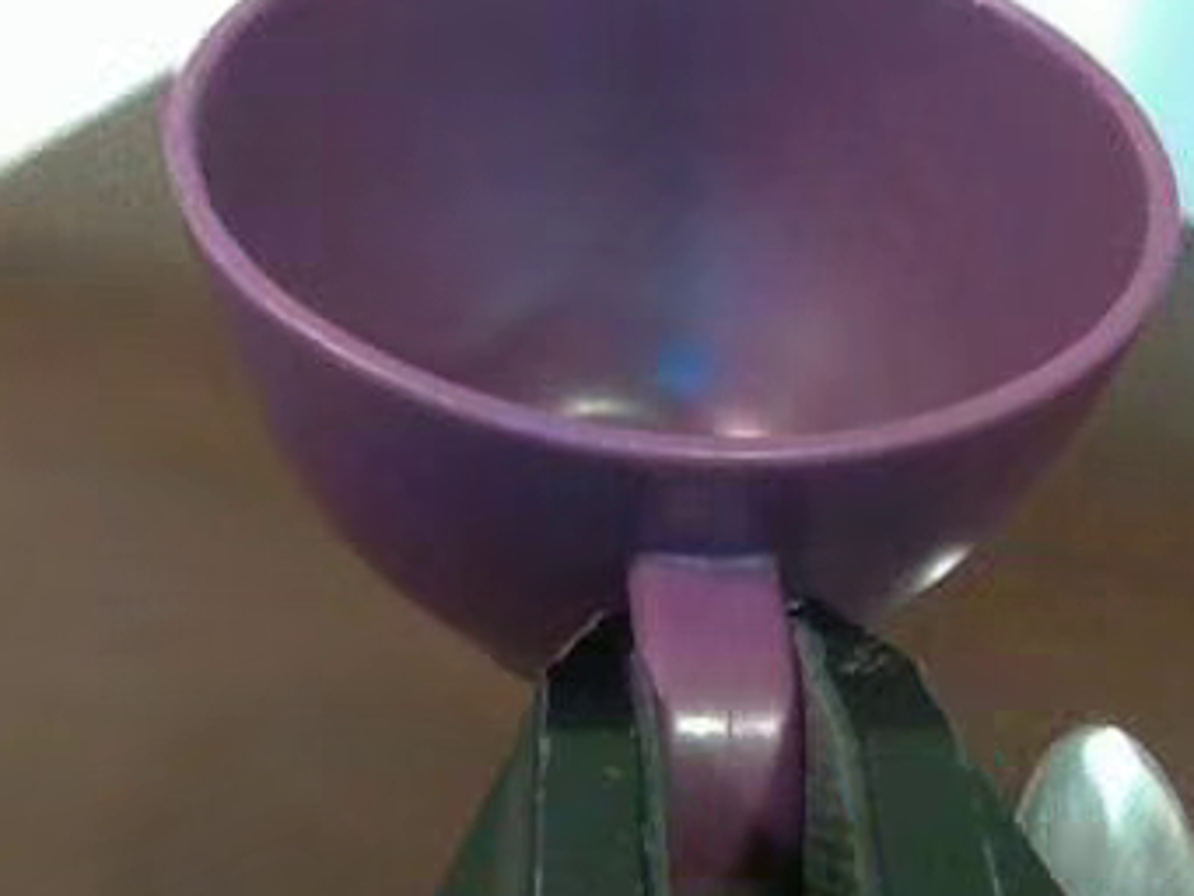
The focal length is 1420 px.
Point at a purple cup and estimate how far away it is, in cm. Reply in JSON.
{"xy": [674, 260], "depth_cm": 18.8}
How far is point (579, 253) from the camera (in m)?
0.188
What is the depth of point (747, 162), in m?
0.179
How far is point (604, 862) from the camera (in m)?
0.074
